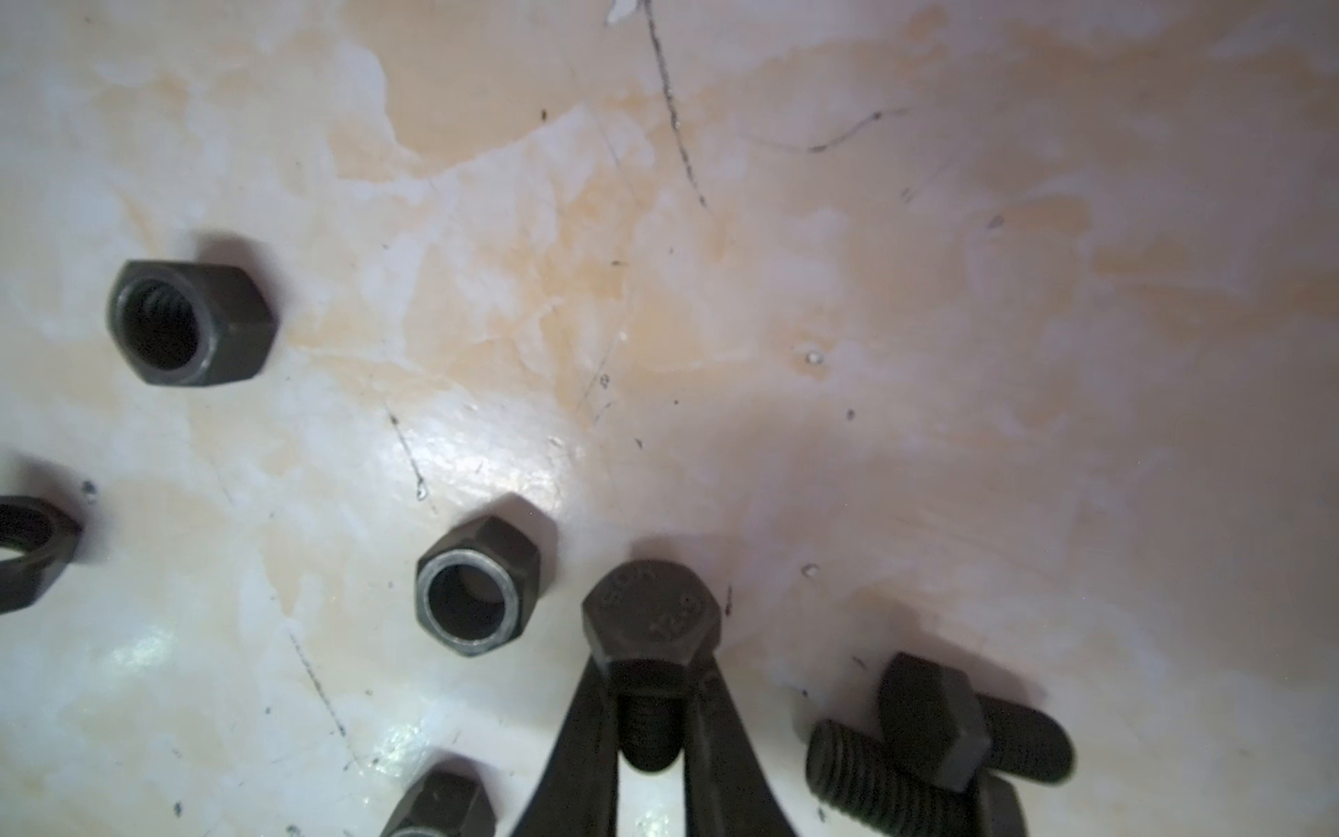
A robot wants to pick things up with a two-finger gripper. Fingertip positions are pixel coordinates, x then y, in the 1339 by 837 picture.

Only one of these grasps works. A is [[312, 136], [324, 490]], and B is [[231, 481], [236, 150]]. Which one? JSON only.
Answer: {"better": "B", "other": "misses"}

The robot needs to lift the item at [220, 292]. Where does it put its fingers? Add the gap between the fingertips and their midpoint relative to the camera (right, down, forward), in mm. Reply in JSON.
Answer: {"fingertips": [[192, 195], [237, 439]], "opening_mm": 43, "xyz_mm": [-84, -13, 90]}

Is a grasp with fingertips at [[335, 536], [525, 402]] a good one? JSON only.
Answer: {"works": false, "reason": "misses"}

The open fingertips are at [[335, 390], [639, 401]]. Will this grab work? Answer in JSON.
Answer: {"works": false, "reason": "misses"}

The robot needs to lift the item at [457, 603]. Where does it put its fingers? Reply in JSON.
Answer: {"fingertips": [[398, 499], [578, 642]]}

